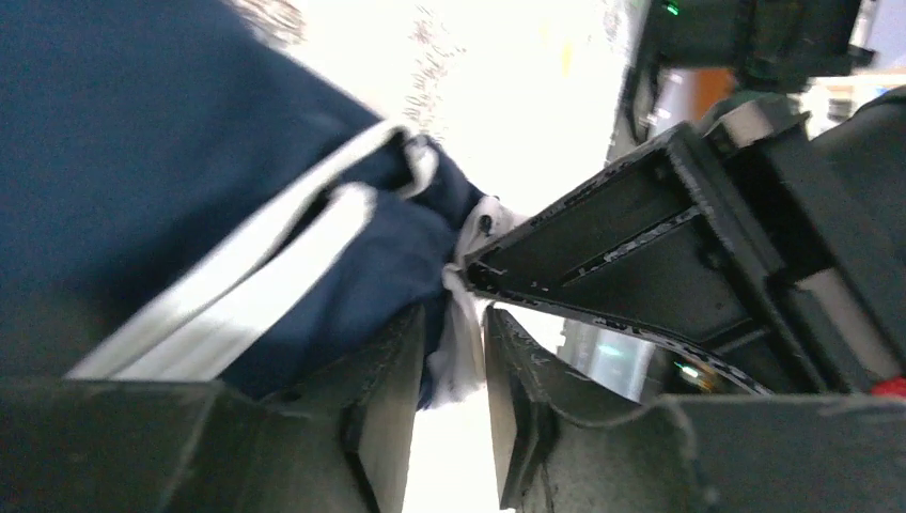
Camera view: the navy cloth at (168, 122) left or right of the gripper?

left

